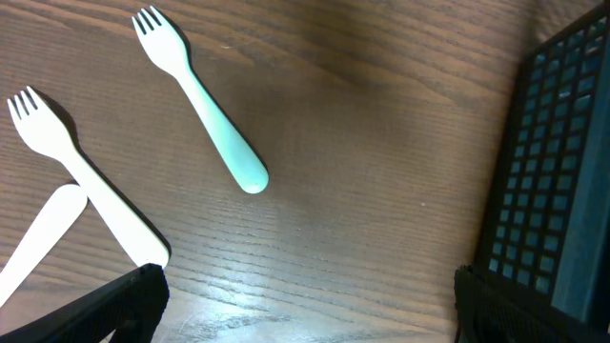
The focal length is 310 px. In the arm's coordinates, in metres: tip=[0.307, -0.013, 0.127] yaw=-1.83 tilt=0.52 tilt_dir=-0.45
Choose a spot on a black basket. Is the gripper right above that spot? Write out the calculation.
Black basket: at (543, 253)
Where the gripper would land: (285, 227)
Offset right in the image ≈ 0.148 m
Offset up in the image ≈ -0.007 m
Image right, in the arm's axes = (cos(yaw), sin(yaw)) = (cos(-1.83), sin(-1.83)) = (-0.256, -0.967)
Image up, in the arm's axes = (-sin(yaw), cos(yaw)) = (0.967, -0.256)
Move = offset right · image right + offset up · image up = 0.148 · (-0.256, -0.967) + (-0.007) · (0.967, -0.256) = (-0.045, -0.141) m
New position = tip + move = (0.307, -0.013) + (-0.045, -0.141) = (0.262, -0.154) m
Length of the move = √((-0.045)² + (-0.141)²) = 0.148 m
Lined up (within 0.02 m)? 0.148 ≥ 0.02, so no
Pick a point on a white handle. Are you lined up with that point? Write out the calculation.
White handle: at (67, 203)
Where the gripper would land: (285, 227)
Offset right in the image ≈ -0.155 m
Offset up in the image ≈ 0.017 m
Image right, in the arm's axes = (cos(yaw), sin(yaw)) = (cos(-1.83), sin(-1.83)) = (-0.256, -0.967)
Image up, in the arm's axes = (-sin(yaw), cos(yaw)) = (0.967, -0.256)
Move = offset right · image right + offset up · image up = -0.155 · (-0.256, -0.967) + 0.017 · (0.967, -0.256) = (0.056, 0.146) m
New position = tip + move = (0.307, -0.013) + (0.056, 0.146) = (0.363, 0.133) m
Length of the move = √(0.056² + 0.146²) = 0.156 m
Lined up (within 0.02 m)? 0.156 ≥ 0.02, so no
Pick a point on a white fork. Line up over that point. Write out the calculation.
White fork: at (162, 42)
Where the gripper would land: (285, 227)
Offset right in the image ≈ -0.091 m
Offset up in the image ≈ 0.132 m
Image right, in the arm's axes = (cos(yaw), sin(yaw)) = (cos(-1.83), sin(-1.83)) = (-0.256, -0.967)
Image up, in the arm's axes = (-sin(yaw), cos(yaw)) = (0.967, -0.256)
Move = offset right · image right + offset up · image up = -0.091 · (-0.256, -0.967) + 0.132 · (0.967, -0.256) = (0.151, 0.054) m
New position = tip + move = (0.307, -0.013) + (0.151, 0.054) = (0.458, 0.041) m
Length of the move = √(0.151² + 0.054²) = 0.160 m
Lined up before moving (within 0.02 m)? 0.160 ≥ 0.02, so no
